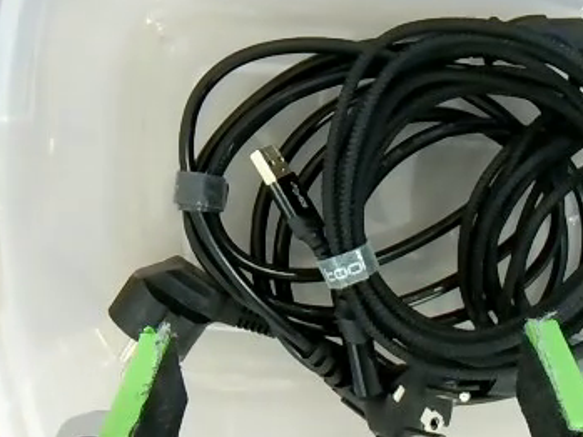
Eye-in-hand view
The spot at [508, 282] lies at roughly 22.1 cm from the camera.
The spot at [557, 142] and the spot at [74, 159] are 18.2 cm apart.
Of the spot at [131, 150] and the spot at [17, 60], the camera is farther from the spot at [131, 150].
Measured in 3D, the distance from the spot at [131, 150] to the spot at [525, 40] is 16.4 cm.
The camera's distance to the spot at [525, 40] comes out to 19.9 cm.
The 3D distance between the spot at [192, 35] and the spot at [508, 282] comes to 15.8 cm.
